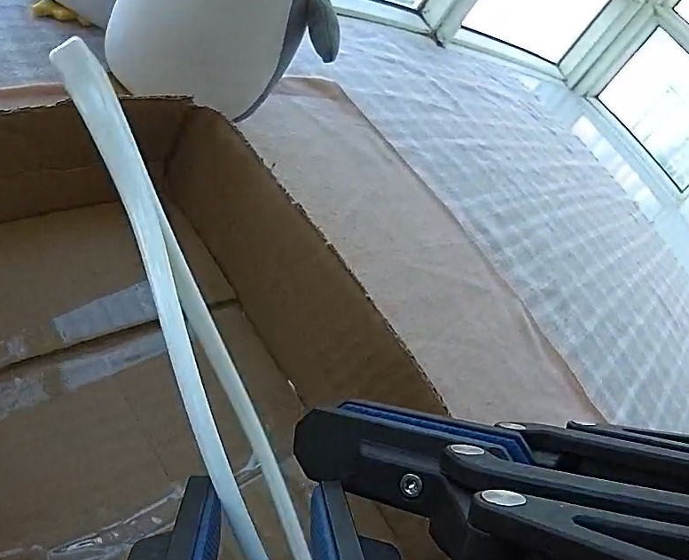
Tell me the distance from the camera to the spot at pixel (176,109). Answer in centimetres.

around 25.8 cm

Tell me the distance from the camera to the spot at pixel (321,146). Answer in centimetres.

around 42.2 cm

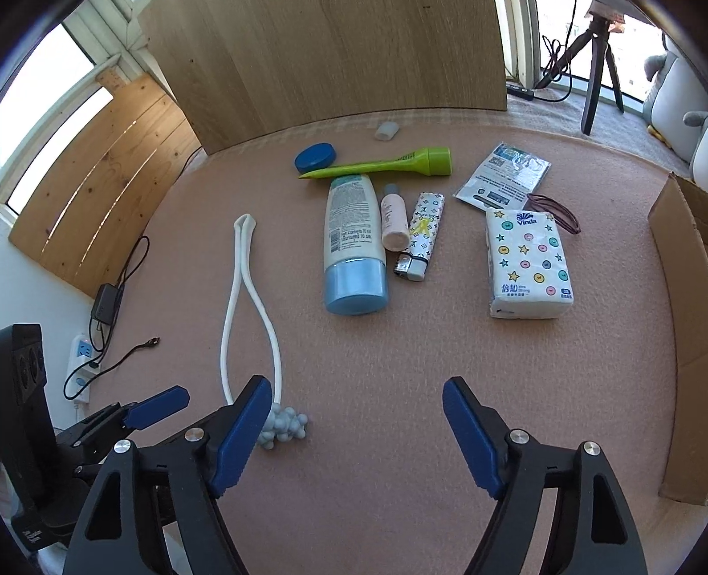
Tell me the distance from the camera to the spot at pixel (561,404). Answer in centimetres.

around 12.4 cm

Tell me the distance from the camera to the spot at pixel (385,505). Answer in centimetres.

around 13.0 cm

